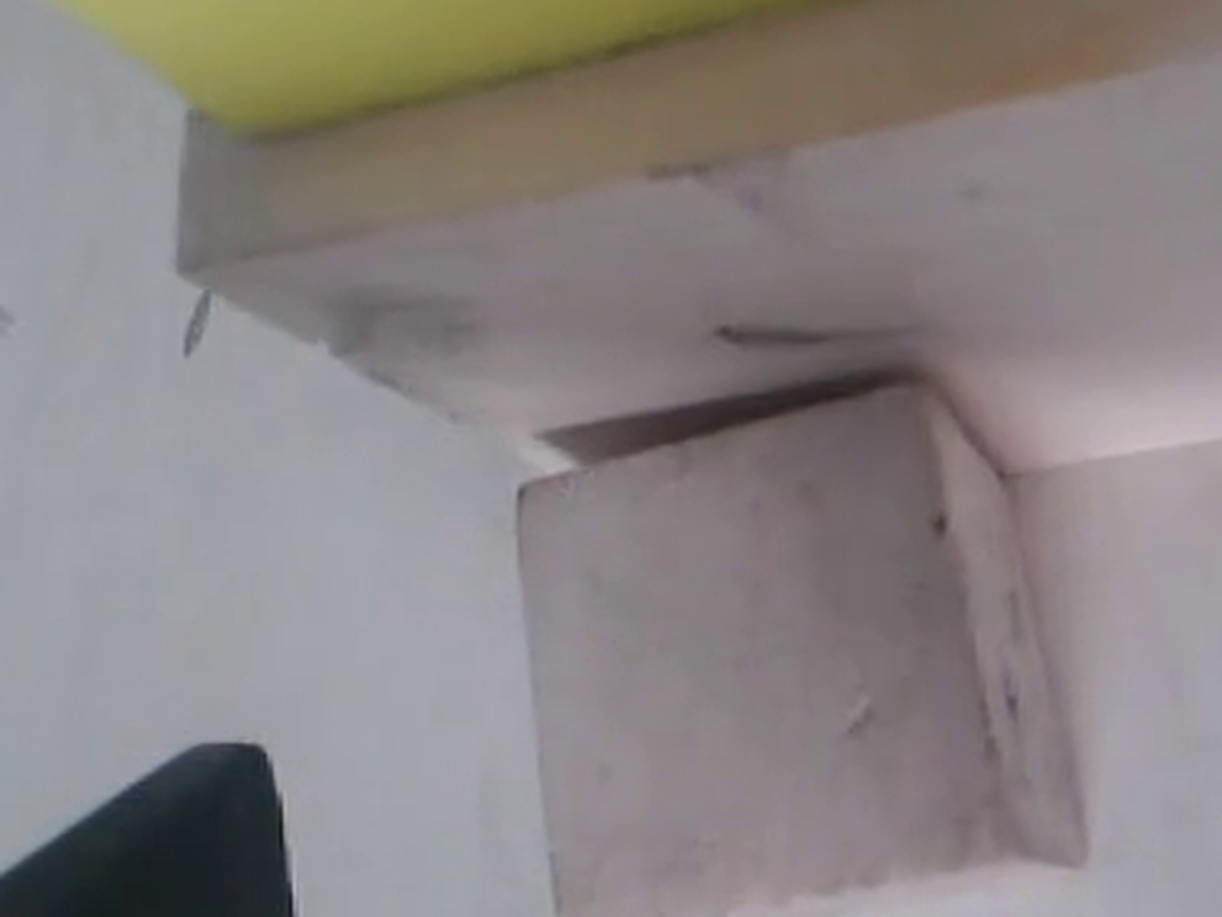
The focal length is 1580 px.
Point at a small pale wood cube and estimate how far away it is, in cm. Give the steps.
Location: (795, 709)
Edges: (749, 427), (825, 897)
Size in pixels = sqrt((825 - 749)**2 + (897 - 427)**2) = 476 px
Actual size ~ 4.0 cm
Depth = focal length * actual size / size in pixels = 1580 * 4.0 / 476 = 13.3 cm
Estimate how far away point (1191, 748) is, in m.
0.158
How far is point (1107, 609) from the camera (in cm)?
16.4
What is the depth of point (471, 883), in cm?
17.7
